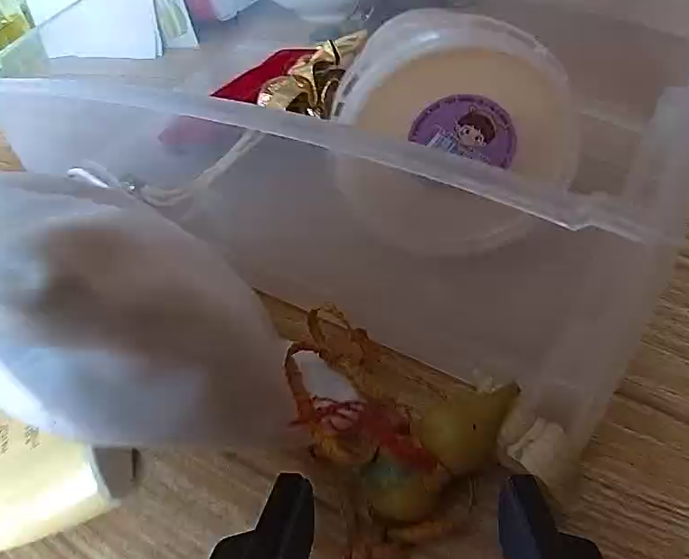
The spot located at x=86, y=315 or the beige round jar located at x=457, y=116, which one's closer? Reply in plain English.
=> For the beige round jar located at x=457, y=116 versus the spot located at x=86, y=315, closer to the camera is the spot located at x=86, y=315.
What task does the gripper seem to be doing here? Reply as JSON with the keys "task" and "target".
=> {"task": "reaching toward a small item, probably to pick it up", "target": "the greenish gourd-like ornament with red and orange strings"}
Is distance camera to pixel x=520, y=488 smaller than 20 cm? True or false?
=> true
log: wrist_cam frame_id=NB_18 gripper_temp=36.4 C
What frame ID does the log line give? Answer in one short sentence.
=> The frame ID in the log line is NB_18.
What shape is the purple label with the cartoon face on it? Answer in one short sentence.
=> The purple label is round.
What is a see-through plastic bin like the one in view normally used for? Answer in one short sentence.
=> It is normally used for storing and organising small items.
